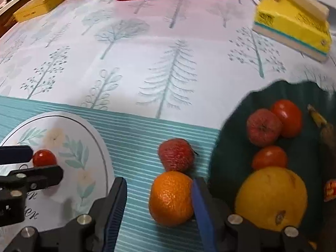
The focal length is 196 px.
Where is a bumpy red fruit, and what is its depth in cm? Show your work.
Pixel: (176, 155)
Opposite edges: (170, 139), (186, 172)
Apparent size = √((186 - 170)² + (172 - 139)²) = 37 px
Real size ≈ 2.9 cm
Depth = focal length × real size / apparent size = 196 × 2.9 / 37 = 15.4 cm
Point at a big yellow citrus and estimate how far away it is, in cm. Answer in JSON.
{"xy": [271, 197], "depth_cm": 9.7}
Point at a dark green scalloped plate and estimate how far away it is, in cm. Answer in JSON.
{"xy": [237, 115], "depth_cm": 15.8}
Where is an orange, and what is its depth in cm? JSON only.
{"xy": [171, 197], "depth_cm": 12.4}
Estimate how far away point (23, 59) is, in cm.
31.7
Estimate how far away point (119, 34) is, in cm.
29.7
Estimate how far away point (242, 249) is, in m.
0.058
